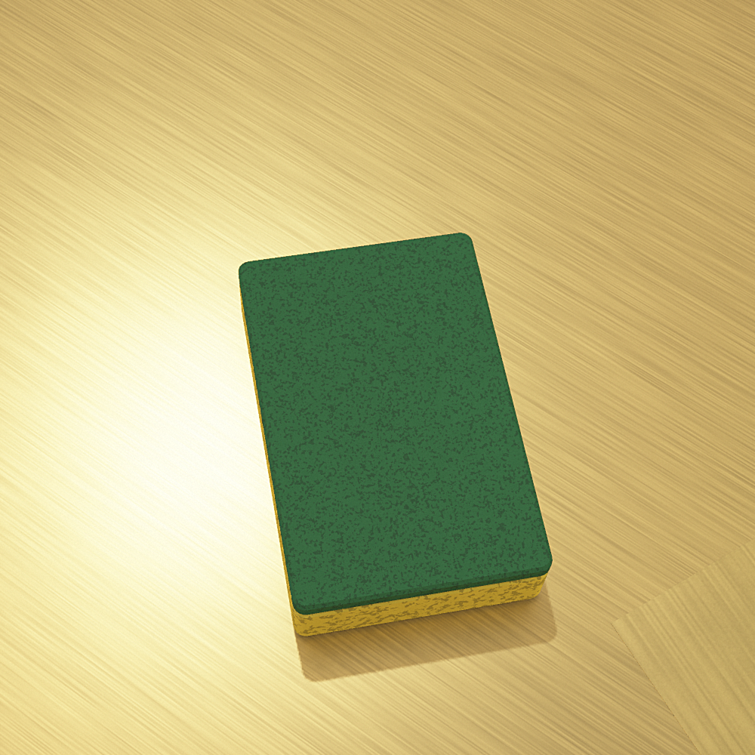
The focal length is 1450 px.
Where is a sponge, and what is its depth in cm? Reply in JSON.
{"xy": [389, 435], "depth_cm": 42.1}
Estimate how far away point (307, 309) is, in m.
0.439
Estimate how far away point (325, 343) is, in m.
0.434
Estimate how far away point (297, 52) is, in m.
0.518
